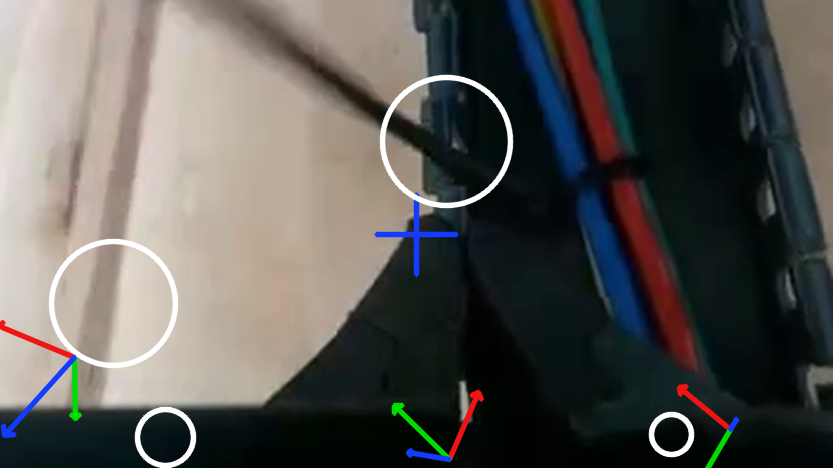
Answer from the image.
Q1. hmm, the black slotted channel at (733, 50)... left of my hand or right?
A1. Right

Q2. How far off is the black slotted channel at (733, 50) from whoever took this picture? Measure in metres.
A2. 0.135 m

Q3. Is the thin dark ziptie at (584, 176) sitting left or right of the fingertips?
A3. Right

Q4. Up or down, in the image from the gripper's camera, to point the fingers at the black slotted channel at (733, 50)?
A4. Up

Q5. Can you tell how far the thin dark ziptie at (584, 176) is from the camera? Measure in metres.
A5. 0.127 m

